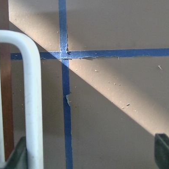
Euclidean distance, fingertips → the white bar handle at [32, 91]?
The white bar handle at [32, 91] is 72 millimetres away.
